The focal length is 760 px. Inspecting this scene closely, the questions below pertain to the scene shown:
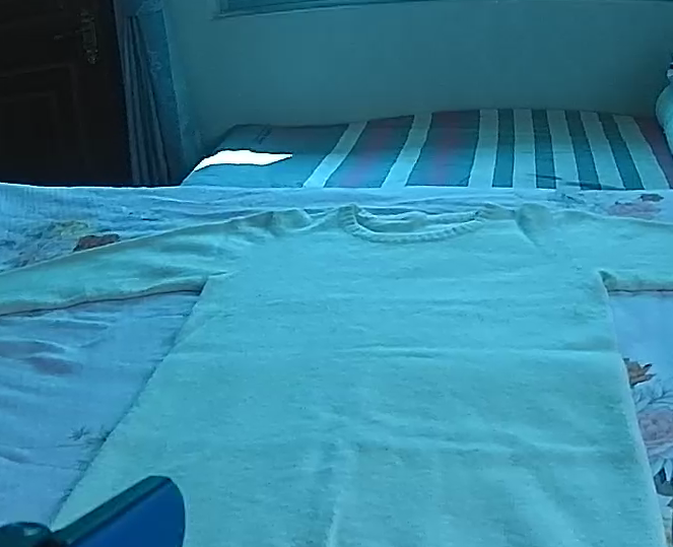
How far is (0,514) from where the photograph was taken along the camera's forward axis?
1.502 feet

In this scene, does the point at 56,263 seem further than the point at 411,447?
Yes

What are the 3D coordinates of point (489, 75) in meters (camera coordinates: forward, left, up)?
(2.259, -0.463, 0.617)

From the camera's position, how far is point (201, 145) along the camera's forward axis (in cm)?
247.7

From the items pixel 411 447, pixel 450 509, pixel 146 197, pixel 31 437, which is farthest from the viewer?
pixel 146 197

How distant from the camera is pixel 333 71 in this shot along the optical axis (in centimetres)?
234.8

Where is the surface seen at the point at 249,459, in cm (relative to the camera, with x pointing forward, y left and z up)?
(48.5, 5.9, -12.0)

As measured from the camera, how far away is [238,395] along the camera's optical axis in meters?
0.56

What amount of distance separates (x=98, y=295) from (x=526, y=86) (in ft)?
5.97

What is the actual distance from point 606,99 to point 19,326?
1.98 m

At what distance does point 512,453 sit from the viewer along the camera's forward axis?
1.520ft

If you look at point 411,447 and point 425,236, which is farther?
point 425,236

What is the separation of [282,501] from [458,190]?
1.804 ft

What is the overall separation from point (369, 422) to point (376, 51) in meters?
1.96

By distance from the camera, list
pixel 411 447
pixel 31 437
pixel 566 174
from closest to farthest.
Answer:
1. pixel 411 447
2. pixel 31 437
3. pixel 566 174

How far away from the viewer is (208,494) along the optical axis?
18.01 inches

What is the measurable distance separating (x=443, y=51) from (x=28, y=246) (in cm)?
167.3

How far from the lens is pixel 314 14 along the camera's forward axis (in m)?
2.29

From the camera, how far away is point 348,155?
2.05 m

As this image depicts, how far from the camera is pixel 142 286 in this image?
0.75 meters

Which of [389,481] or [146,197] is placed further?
[146,197]

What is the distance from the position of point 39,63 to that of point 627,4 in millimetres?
1992

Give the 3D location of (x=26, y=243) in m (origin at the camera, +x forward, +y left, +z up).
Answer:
(0.894, 0.389, 0.041)
